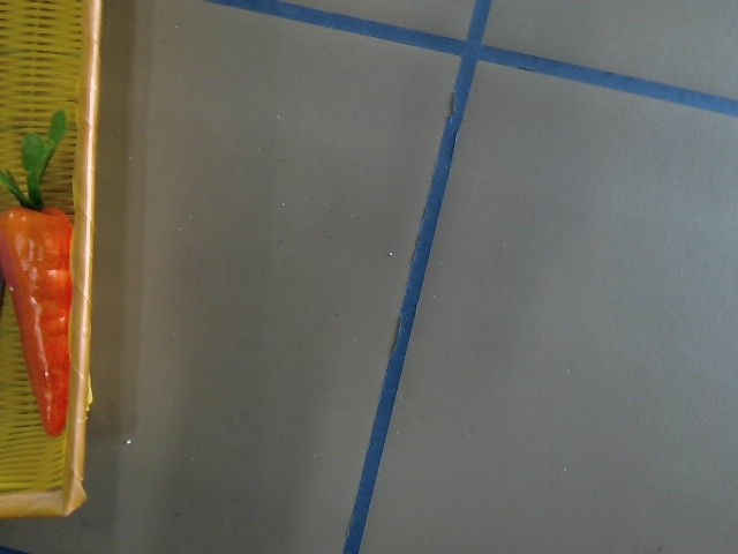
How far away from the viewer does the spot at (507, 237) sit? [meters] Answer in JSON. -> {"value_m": 0.343}
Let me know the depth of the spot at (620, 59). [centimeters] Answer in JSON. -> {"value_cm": 33.9}
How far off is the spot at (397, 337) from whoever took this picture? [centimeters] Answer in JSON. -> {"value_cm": 34.6}
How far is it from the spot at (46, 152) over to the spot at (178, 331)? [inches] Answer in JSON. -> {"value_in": 5.2}
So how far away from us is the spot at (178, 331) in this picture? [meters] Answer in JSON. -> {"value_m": 0.349}
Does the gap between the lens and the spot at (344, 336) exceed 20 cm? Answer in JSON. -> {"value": true}
